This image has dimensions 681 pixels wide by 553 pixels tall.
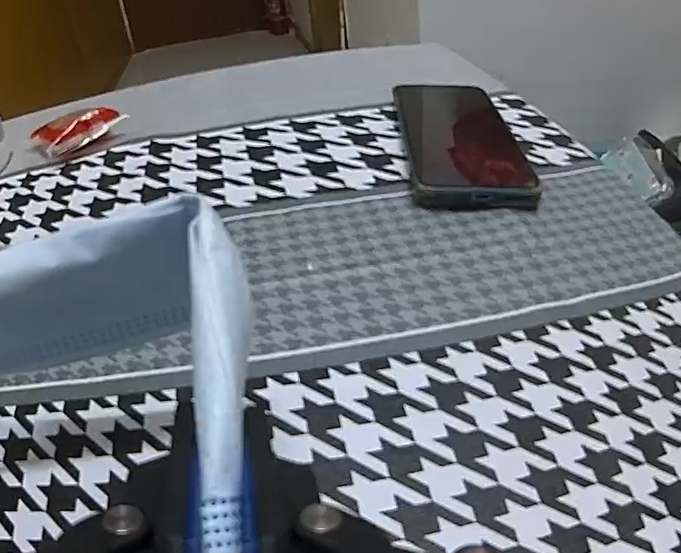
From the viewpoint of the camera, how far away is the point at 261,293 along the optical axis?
233mm

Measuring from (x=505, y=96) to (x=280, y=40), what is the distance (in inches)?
128.09

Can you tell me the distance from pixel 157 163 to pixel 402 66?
26.4cm

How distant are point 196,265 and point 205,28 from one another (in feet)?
12.95

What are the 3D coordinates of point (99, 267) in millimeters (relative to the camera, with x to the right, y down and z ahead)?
(-63, -3, 124)

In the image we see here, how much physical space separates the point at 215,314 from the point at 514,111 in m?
0.35

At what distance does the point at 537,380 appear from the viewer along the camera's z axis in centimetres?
19.2

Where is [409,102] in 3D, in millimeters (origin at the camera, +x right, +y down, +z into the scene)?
(55, -128, 367)

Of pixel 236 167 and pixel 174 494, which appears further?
pixel 236 167

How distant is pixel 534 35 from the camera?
1.28 metres

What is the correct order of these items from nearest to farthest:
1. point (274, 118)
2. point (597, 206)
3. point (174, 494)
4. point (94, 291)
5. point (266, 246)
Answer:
point (174, 494) → point (94, 291) → point (266, 246) → point (597, 206) → point (274, 118)

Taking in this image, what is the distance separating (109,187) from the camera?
0.32 meters

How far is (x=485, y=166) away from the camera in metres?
0.29

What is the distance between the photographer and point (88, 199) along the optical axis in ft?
1.02

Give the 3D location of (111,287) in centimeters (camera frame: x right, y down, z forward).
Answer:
(-6.2, 0.3, 12.9)

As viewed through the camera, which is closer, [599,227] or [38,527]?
[38,527]

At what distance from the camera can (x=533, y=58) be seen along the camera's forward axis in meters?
1.32

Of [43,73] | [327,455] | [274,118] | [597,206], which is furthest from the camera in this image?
[43,73]

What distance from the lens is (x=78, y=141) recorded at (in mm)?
355

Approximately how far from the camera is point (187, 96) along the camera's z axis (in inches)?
17.24

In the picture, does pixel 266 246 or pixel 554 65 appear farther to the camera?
pixel 554 65

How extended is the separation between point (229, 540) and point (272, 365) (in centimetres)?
11.4

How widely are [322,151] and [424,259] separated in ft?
0.42
